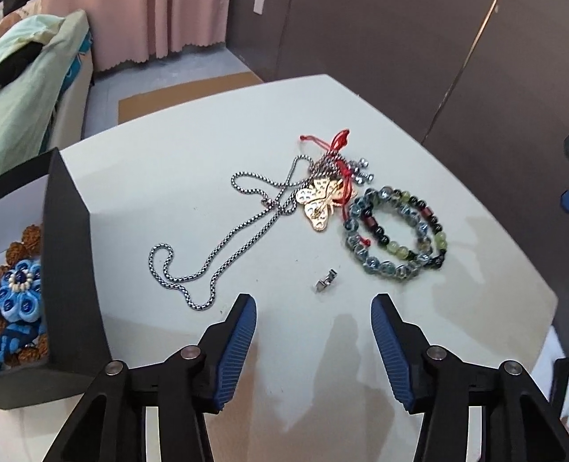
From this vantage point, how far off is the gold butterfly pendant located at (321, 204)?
~17.6 cm
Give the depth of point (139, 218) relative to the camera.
~15.7 cm
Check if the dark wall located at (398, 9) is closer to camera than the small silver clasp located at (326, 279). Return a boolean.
false
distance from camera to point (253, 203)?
~17.5 cm
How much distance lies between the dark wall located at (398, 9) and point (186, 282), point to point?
~71.4 cm
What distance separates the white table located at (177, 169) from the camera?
~18.3 cm
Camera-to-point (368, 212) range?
~17.4 cm
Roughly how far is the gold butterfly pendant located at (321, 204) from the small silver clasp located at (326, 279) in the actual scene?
~5.3 cm
